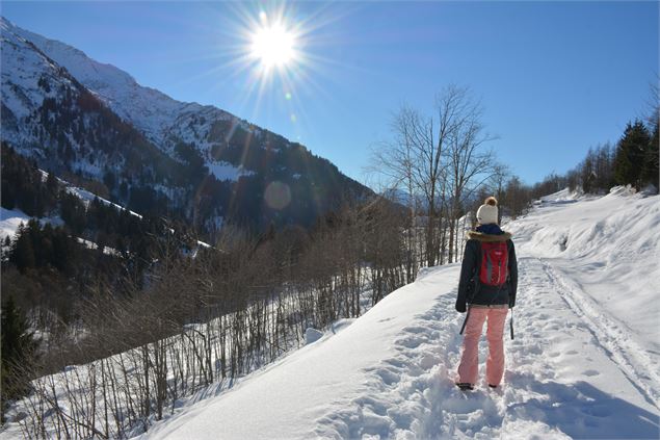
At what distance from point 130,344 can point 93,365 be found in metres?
1.16

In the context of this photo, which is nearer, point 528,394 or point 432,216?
point 528,394

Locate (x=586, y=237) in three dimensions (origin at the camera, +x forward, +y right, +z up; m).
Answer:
(17.55, 12.32, -0.85)

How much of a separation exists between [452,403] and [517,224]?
147 feet

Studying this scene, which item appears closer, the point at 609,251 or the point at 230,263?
the point at 609,251

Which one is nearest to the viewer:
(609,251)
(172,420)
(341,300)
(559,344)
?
(559,344)

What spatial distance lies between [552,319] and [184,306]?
12.3 m

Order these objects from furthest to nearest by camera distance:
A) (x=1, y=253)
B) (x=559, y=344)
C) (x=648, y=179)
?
1. (x=1, y=253)
2. (x=648, y=179)
3. (x=559, y=344)

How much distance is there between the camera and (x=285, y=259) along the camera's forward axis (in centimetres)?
2270

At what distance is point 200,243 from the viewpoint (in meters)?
15.9

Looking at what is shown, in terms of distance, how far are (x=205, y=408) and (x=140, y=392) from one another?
328 inches

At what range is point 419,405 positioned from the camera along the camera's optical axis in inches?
149

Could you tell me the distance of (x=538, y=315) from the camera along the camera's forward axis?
7035mm

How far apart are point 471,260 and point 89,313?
44.1 feet

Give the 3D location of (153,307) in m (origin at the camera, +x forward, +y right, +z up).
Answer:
(12.55, -6.07, -3.00)

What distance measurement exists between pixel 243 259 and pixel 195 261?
89.7 inches

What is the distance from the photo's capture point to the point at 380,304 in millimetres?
10695

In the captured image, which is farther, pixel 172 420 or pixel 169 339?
pixel 169 339

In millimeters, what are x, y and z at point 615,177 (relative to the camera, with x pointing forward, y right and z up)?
(44969, 35152, 5241)

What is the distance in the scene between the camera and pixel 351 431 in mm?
3256

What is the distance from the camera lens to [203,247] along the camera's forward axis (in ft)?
54.7

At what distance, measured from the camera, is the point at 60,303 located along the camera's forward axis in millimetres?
54562

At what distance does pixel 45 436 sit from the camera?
36.2 ft
